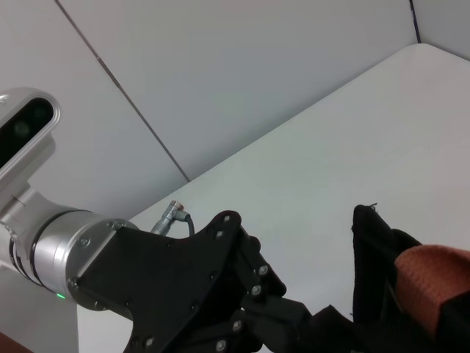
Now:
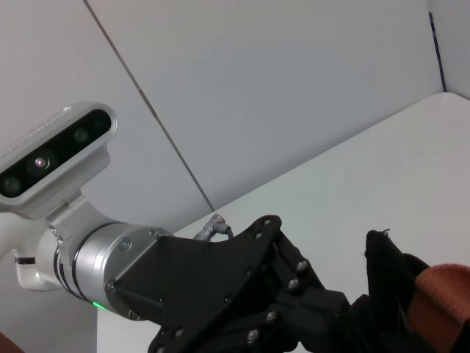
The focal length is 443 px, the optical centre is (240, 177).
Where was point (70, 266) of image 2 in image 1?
[28, 260]
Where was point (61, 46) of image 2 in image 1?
[7, 15]
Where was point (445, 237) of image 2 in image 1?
[422, 195]
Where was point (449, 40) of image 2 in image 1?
out of view
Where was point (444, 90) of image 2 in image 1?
[418, 41]
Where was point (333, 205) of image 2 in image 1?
[309, 168]
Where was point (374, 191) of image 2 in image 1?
[350, 152]
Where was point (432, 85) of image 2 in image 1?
[406, 37]
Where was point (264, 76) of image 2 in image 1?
[231, 35]
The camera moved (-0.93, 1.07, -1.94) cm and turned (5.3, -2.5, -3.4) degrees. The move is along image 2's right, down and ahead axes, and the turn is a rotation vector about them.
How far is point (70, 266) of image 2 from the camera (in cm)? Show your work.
Match in image 1: (28, 260)
Lens distortion: small
Corrected for the turn = (28, 260) rotated by (-5.3, 2.5, 3.4) degrees = (42, 289)
Disparity in x = 42 - 70 = -28 px
Pixels from centre = 42 - 240 = -198 px
Depth = (focal length · move right - pixels from centre · move ahead) / disparity = (443 · (-0.93) - (-198) · (-1.94)) / (-28) = (-411.99 - 384.12) / (-28) = -796.11 / (-28) = 28.4 cm
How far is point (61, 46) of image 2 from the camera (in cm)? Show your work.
Match in image 1: (7, 15)
Lens distortion: small
Corrected for the turn = (7, 15) rotated by (-5.3, 2.5, 3.4) degrees = (46, 51)
Disparity in x = 46 - 61 = -15 px
Pixels from centre = 46 - 240 = -194 px
Depth = (focal length · move right - pixels from centre · move ahead) / disparity = (443 · (-0.93) - (-194) · (-1.94)) / (-15) = (-411.99 - 376.36) / (-15) = -788.35 / (-15) = 52.6 cm
